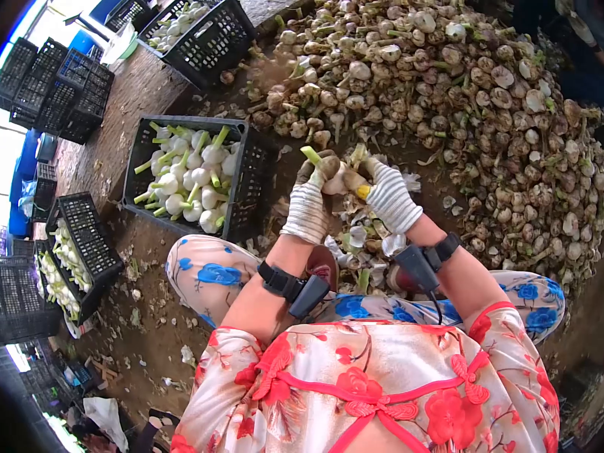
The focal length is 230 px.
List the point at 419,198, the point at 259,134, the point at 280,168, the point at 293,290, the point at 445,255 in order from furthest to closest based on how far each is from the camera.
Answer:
1. the point at 280,168
2. the point at 419,198
3. the point at 259,134
4. the point at 293,290
5. the point at 445,255

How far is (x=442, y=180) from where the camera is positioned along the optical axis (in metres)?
0.579

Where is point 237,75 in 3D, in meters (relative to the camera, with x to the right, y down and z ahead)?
(-0.241, -0.536, 0.682)

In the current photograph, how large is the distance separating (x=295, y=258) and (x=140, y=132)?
0.630 meters

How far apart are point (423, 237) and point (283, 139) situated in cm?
54.6

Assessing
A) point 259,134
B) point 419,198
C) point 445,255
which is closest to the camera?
point 445,255

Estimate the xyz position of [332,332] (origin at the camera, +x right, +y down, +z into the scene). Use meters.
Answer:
(0.032, 0.118, 0.239)

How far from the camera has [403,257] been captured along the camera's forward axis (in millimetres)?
288

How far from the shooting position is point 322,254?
0.627 m

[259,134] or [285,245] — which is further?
[259,134]

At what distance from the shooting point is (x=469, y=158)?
52.1 cm

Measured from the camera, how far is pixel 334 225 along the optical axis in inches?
26.09

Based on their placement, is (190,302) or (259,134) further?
(259,134)

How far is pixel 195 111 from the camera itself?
74.5cm

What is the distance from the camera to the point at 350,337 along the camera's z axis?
22.5 cm

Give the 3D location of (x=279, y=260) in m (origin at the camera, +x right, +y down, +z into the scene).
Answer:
(-0.031, 0.048, 0.326)

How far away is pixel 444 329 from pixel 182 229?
569 mm

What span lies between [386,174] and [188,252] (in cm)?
32.5

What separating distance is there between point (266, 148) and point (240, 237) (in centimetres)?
24.6

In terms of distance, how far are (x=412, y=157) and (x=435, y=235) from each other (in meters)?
0.406

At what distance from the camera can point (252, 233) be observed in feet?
2.244

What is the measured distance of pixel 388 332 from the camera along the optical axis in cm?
22.8

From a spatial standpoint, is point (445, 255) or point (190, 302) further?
point (190, 302)
